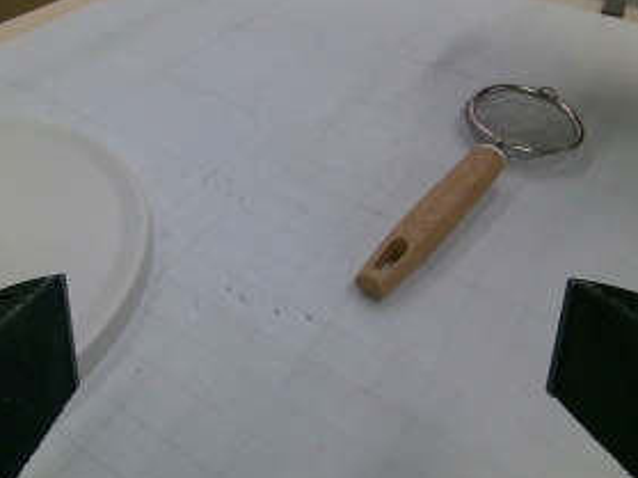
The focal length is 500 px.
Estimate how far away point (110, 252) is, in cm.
22.8
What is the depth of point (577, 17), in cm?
44.9
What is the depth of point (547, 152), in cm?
29.0
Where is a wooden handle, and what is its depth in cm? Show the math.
Position in the image: (440, 211)
Endpoints: (416, 205), (445, 234)
Size in pixels = sqrt((445 - 416)^2 + (234 - 205)^2) = 41 px
Real size: about 2.0 cm
Distance = focal length * real size / size in pixels = 500 * 2.0 / 41 = 24.4 cm
